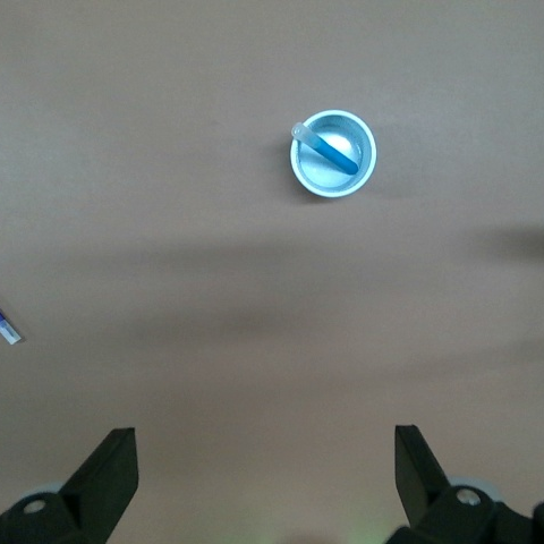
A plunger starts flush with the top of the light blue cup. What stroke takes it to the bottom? 87 millimetres
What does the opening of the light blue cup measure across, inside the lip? 81 millimetres
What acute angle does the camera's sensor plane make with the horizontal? 13 degrees
